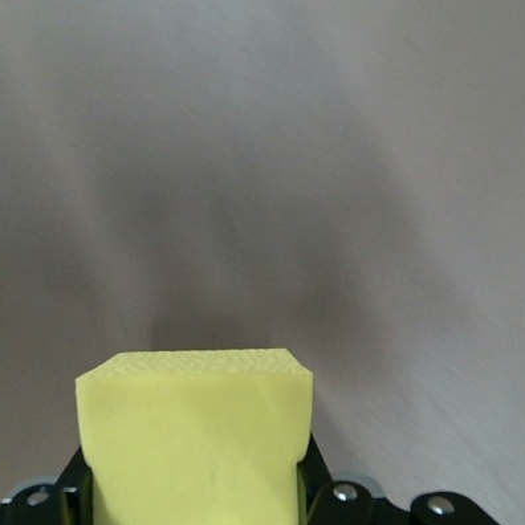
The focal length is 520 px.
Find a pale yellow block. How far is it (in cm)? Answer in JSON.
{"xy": [194, 438], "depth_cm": 12.7}
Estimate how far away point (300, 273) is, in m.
0.222
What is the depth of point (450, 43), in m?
0.217
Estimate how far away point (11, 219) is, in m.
0.252
